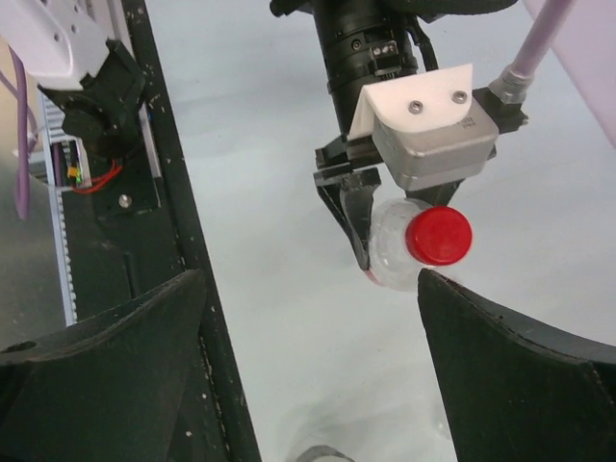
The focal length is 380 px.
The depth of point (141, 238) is 44.5 centimetres.
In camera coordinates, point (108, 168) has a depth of 46.0 centimetres.
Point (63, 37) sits 30.6 centimetres from the camera.
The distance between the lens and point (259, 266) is 46.5 centimetres.
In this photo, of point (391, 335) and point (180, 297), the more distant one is point (391, 335).
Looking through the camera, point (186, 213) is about 47.6 centimetres away.
